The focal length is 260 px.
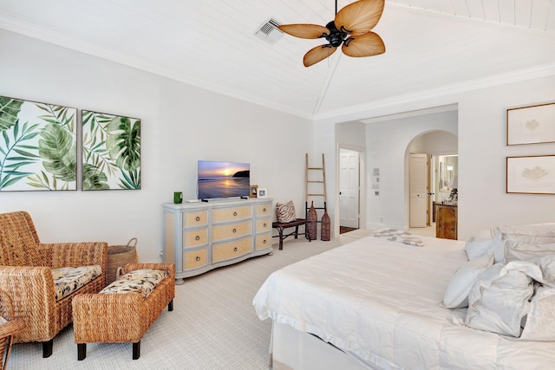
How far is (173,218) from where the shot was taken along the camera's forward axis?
3.36m

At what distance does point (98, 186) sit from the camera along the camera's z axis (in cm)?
309

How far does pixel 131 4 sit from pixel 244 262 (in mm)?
3507

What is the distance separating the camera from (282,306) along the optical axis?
169 centimetres

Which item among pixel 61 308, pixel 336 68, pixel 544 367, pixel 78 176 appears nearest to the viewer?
pixel 544 367

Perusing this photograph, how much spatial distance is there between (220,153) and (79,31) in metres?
2.23

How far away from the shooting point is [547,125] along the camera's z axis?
347 cm

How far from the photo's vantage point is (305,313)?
1.60 m

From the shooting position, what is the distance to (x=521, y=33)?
3104 millimetres

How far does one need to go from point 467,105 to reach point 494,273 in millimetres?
3816

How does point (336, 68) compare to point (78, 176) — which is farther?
point (336, 68)

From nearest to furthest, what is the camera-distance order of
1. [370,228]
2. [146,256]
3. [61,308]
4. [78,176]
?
[61,308], [78,176], [146,256], [370,228]

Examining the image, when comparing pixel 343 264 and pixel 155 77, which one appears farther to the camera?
pixel 155 77

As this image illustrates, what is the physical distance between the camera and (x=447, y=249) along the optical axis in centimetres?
253

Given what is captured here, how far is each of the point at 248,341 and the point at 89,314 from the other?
118 cm

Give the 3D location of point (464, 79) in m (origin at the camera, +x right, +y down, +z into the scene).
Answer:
(2.87, -1.62, 4.02)

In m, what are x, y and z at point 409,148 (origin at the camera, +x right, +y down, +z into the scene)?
(3.27, -0.90, 6.48)

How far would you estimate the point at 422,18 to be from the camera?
312cm

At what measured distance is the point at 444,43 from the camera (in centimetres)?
344

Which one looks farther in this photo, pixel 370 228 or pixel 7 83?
pixel 370 228

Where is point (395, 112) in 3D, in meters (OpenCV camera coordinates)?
(2.19, -1.36, 4.89)

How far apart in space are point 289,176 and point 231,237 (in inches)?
85.0

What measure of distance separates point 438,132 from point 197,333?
768 centimetres
